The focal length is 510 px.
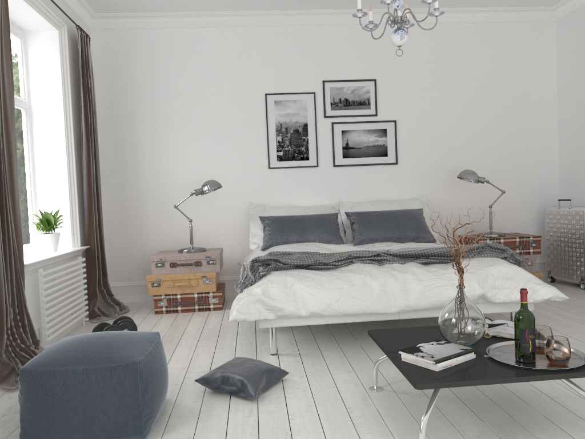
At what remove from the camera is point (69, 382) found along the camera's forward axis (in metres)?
2.13

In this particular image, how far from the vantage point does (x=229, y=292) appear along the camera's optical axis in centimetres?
551

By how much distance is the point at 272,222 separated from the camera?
5.01m

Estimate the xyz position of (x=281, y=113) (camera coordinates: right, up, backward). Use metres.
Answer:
(-0.11, 1.15, -5.49)

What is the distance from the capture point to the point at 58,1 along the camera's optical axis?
443 cm

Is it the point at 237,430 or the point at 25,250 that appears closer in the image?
the point at 237,430

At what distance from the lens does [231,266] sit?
552cm

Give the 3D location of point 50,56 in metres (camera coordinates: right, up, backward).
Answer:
(-2.15, 1.44, -4.49)

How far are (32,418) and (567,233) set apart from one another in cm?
503

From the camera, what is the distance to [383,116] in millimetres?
5589

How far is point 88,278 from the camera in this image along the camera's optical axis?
15.3ft

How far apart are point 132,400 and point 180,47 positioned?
4.16 metres

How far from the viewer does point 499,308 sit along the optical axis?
3401mm

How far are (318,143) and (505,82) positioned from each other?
2.22 meters

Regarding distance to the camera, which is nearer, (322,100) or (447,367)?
(447,367)

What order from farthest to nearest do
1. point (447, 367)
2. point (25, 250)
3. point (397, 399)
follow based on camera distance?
point (25, 250)
point (397, 399)
point (447, 367)

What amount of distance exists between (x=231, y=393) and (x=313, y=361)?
0.69m

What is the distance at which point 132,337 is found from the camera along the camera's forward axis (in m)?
2.45

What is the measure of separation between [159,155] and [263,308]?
2815 mm

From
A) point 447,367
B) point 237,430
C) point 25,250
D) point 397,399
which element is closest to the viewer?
point 447,367

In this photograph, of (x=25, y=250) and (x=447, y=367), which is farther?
(x=25, y=250)

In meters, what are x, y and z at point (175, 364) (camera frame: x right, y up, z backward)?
(-0.76, -0.94, -3.27)

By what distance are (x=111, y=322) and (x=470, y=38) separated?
4.77m
